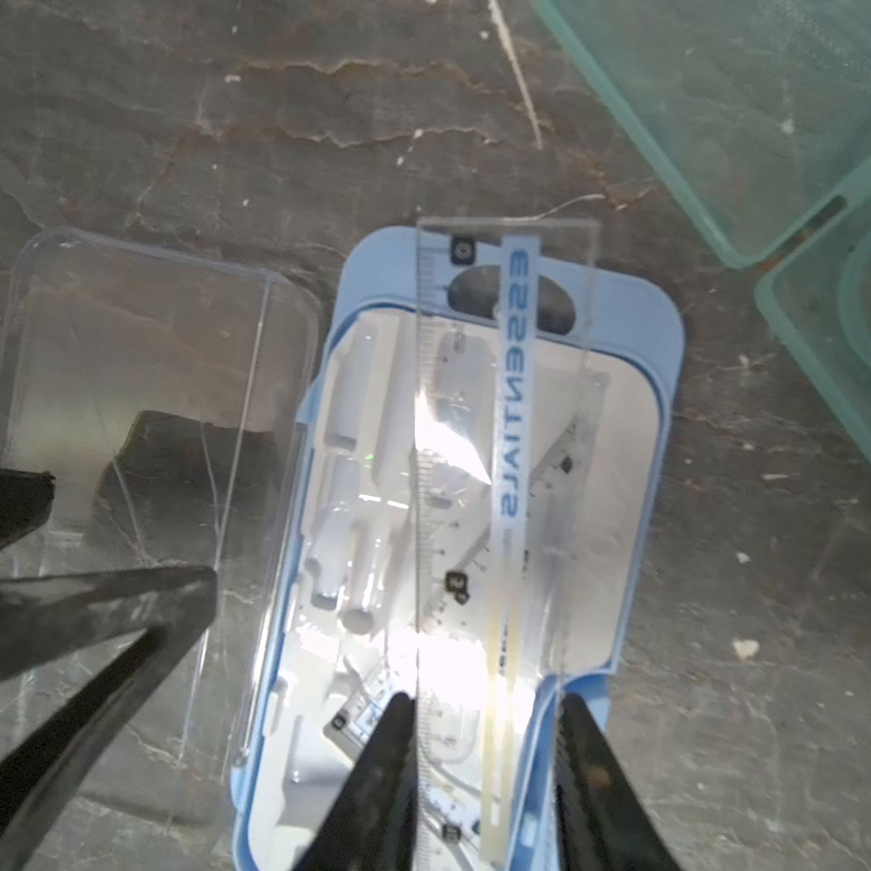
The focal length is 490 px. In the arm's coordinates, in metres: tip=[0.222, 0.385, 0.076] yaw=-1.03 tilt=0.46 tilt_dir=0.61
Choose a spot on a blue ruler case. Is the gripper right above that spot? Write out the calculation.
Blue ruler case: at (643, 316)
Where the gripper would land: (502, 623)
Error right in the picture ≈ 0.041 m
Error up in the picture ≈ 0.083 m
Picture right, in the arm's axes = (cos(yaw), sin(yaw)) = (cos(-1.03), sin(-1.03)) = (0.515, -0.857)
Picture up, in the arm's axes = (-sin(yaw), cos(yaw)) = (0.857, 0.515)
Move = error right × picture right + error up × picture up = 0.041 × (0.515, -0.857) + 0.083 × (0.857, 0.515) = (0.092, 0.008) m
New position = tip + move = (0.222, 0.385) + (0.092, 0.008) = (0.314, 0.393) m
Distance to move = √(0.092² + 0.008²) = 0.092 m
Lined up (within 0.02 m)? 0.092 ≥ 0.02, so no
